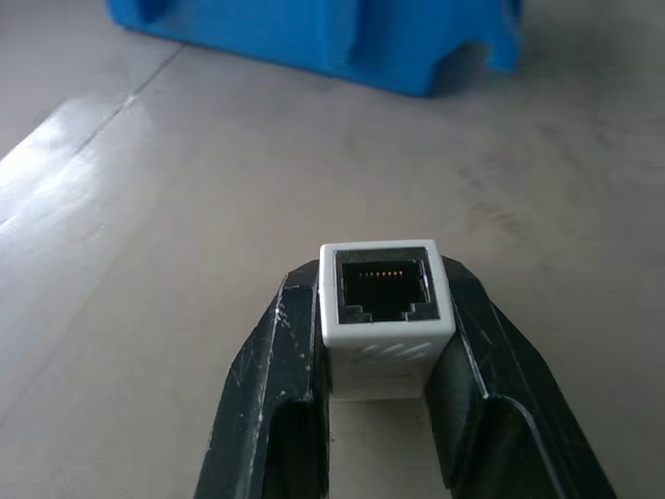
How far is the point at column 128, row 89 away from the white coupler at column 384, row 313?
14.6 cm

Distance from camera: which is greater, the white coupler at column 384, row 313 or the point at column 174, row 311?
The point at column 174, row 311

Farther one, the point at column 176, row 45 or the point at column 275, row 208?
The point at column 176, row 45

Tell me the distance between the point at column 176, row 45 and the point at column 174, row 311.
13.4 cm

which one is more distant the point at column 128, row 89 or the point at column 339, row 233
The point at column 128, row 89

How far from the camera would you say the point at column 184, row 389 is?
9.3 cm

